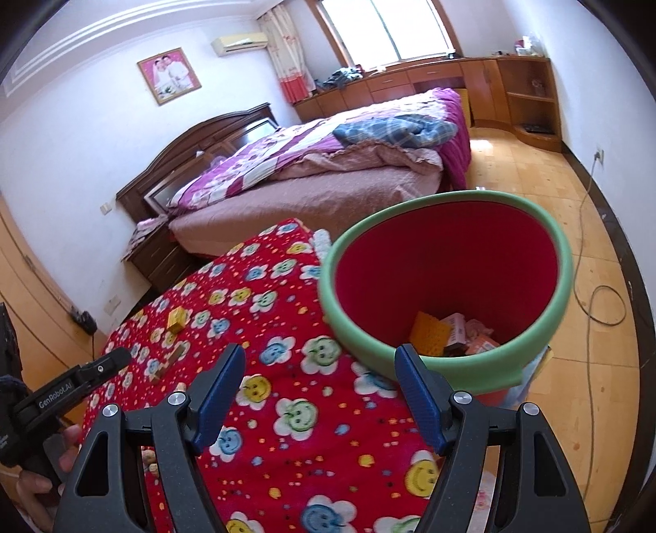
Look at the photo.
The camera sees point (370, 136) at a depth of 67.9 centimeters.
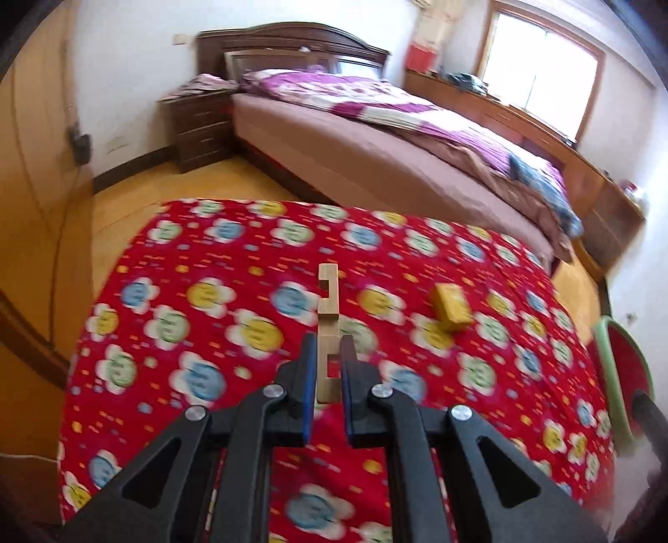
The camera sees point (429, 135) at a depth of 83.7 centimeters.
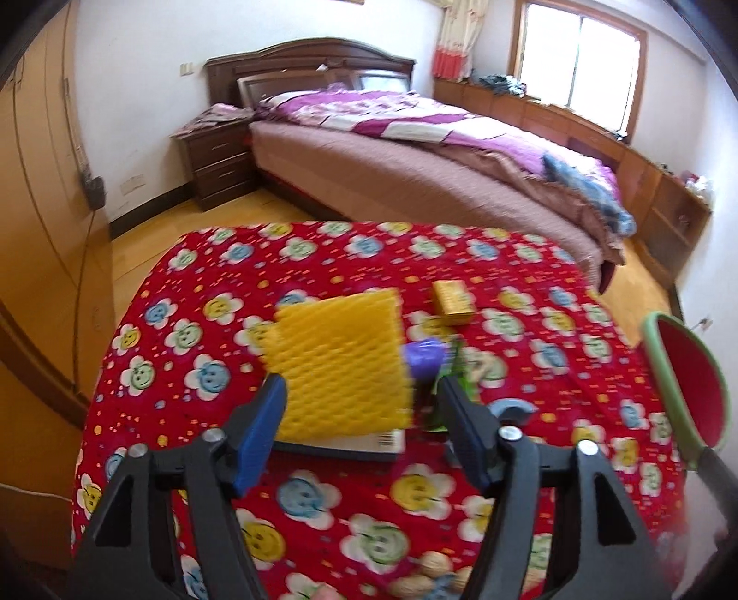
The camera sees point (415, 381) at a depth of 19.8 centimeters.
